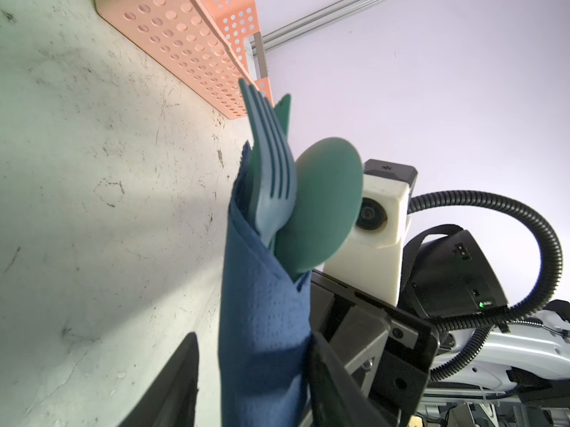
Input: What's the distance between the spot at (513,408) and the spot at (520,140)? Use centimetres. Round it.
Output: 57
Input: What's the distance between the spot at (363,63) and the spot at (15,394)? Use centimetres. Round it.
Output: 85
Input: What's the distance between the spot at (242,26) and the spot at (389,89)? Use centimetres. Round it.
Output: 45
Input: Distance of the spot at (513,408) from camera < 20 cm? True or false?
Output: false
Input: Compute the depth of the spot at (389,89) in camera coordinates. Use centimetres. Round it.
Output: 70
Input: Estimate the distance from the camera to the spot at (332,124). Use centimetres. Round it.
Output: 74
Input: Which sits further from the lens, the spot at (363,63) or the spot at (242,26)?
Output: spot at (363,63)
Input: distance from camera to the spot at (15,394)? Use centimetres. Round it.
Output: 10
